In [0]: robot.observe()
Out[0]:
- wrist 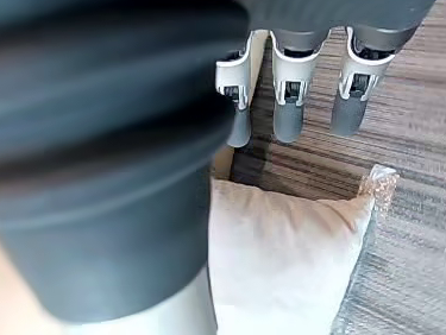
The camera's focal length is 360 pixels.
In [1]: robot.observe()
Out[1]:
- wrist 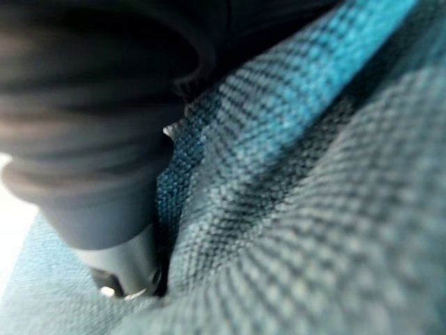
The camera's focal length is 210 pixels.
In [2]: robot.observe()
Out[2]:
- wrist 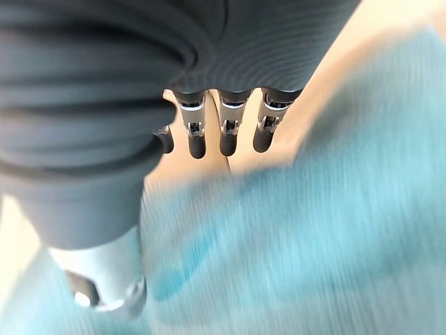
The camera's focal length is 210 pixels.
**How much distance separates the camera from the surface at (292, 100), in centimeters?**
~11.2 cm

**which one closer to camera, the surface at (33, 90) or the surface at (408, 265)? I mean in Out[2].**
The surface at (33, 90)

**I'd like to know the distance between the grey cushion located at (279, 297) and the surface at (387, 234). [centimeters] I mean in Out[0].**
~20.8 cm

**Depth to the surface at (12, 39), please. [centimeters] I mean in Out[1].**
~4.1 cm

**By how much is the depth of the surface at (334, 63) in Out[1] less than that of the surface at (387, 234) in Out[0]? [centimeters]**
47.3 cm

